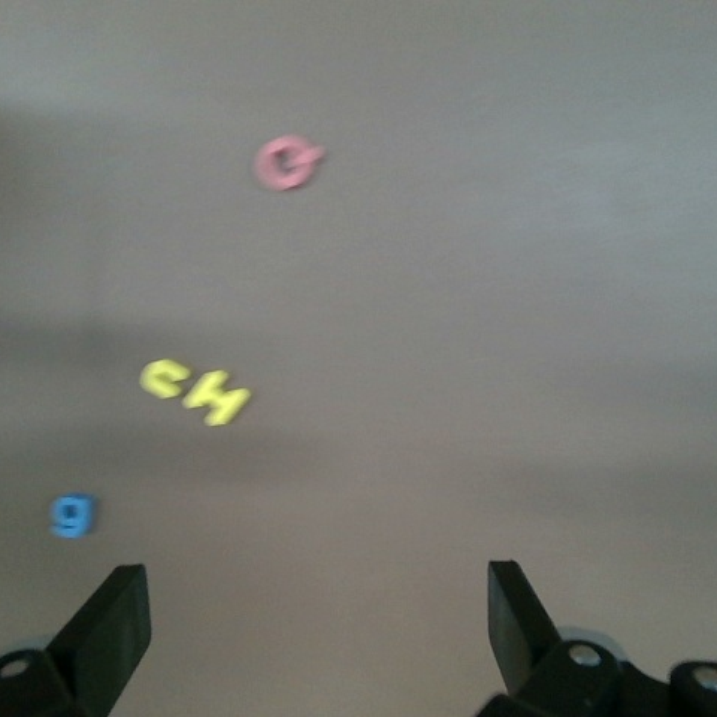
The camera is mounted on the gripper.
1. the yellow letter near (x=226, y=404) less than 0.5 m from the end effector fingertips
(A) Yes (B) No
A
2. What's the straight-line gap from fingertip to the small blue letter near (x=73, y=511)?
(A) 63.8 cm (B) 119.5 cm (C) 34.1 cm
C
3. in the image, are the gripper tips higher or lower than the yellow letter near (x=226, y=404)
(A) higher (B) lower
B
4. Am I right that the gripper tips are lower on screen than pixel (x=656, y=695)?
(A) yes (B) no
B
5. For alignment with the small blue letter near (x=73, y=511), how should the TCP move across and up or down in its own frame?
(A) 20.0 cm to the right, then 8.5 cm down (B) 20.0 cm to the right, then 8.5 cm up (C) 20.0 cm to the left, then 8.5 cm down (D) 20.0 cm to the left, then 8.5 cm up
C
